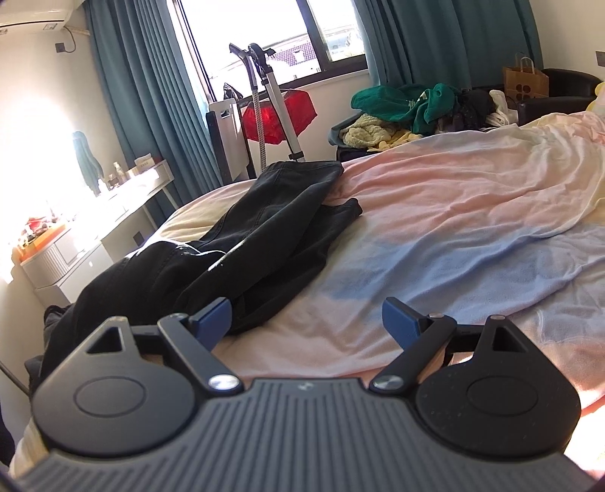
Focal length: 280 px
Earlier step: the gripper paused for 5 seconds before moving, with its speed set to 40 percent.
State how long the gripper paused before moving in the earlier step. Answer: The gripper paused for 5 seconds.
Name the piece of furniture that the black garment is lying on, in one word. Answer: Bed
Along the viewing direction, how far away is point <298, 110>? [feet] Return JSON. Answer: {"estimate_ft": 4.4}
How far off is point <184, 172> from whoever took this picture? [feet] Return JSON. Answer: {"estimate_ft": 6.1}
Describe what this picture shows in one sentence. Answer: A robot gripper faces a bed with a pastel-coloured cover and a black garment laid on it, in a bedroom with blue-green curtains, a window, a white desk and a pile of clothes in the background.
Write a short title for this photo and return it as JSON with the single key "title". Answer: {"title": "Gripper Facing a Black Garment in a Bedroom"}
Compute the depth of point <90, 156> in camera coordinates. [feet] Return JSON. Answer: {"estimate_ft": 4.7}
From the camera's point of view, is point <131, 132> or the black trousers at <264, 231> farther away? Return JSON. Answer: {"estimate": "point <131, 132>"}
